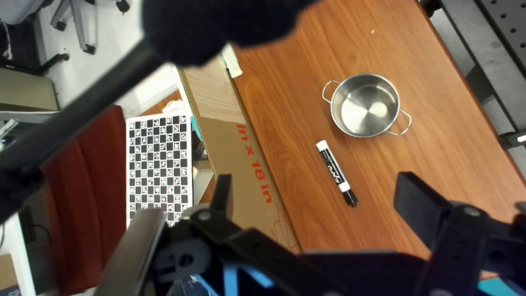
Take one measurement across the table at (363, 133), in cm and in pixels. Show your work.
Actual size ≈ 34.9 cm
Edges: (272, 173), (469, 88)
Apparent size = √((469 - 272)² + (173 - 88)²) = 215 px
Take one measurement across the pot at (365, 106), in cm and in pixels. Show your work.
Actual size ≈ 10.3 cm
Edges: (365, 74), (368, 137)
Apparent size = √((368 - 365)² + (137 - 74)²) = 63 px
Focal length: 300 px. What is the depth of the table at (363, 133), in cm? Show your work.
Depth = focal length × actual size / apparent size = 300 × 34.9 / 215 = 48.7 cm
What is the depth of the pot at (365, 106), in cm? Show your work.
Depth = focal length × actual size / apparent size = 300 × 10.3 / 63 = 49.0 cm
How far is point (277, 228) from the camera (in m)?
0.515
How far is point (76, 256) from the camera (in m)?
1.998
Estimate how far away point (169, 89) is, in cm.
184.8
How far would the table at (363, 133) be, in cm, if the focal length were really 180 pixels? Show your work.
Depth = focal length × actual size / apparent size = 180 × 34.9 / 215 = 29.2 cm
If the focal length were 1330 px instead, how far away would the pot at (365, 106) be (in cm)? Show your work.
Depth = focal length × actual size / apparent size = 1330 × 10.3 / 63 = 217.4 cm
